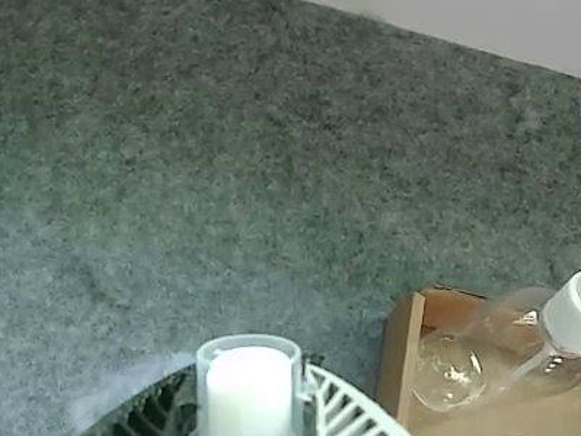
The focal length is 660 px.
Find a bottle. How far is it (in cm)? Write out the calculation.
Pixel: (533, 340)
Edge pixels: (530, 287), (578, 379)
Size in pixels = √((578 - 530)² + (379 - 287)²) = 104 px
Physical size ≈ 3.6 cm
Distance = focal length · physical size / size in pixels = 660 · 3.6 / 104 = 22.8 cm
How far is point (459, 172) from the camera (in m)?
0.345
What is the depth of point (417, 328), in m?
0.277
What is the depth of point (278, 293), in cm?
31.5
